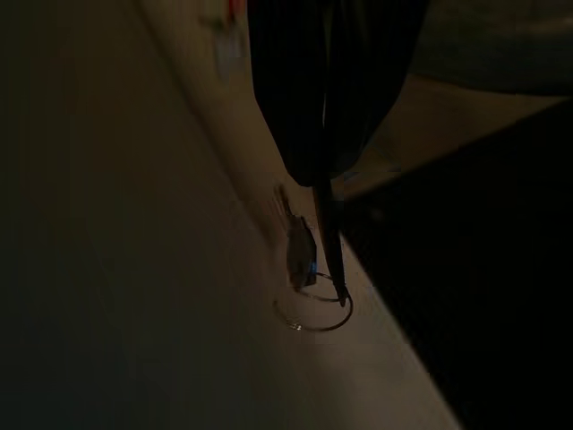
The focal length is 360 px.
[request] At what distance from the camera does the point at (338, 157) appear?
Options: 13.7 centimeters | 8.3 centimeters
[reply] 8.3 centimeters
[request] i need the depth for the point at (304, 171)
Options: 4.3 centimeters | 8.8 centimeters
[reply] 8.8 centimeters
[request] How far away does the point at (369, 114) sit from the point where this was shot?
Options: 7.4 centimeters | 1.9 centimeters | 4.7 centimeters | 3.0 centimeters
[reply] 7.4 centimeters
